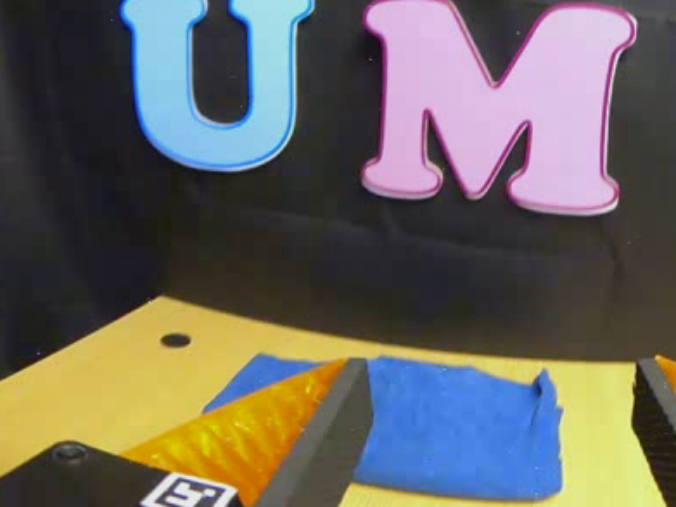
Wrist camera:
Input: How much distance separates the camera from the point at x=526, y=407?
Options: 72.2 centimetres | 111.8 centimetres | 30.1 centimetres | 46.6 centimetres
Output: 72.2 centimetres
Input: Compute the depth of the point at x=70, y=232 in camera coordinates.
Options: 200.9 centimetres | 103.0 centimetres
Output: 103.0 centimetres
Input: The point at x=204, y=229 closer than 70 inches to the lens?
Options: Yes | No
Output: Yes
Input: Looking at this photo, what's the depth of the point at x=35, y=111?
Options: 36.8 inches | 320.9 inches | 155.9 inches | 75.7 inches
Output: 36.8 inches
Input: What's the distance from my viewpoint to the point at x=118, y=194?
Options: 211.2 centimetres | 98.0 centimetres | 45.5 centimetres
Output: 98.0 centimetres
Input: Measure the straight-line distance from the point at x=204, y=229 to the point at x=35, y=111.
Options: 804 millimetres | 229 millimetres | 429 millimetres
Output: 429 millimetres
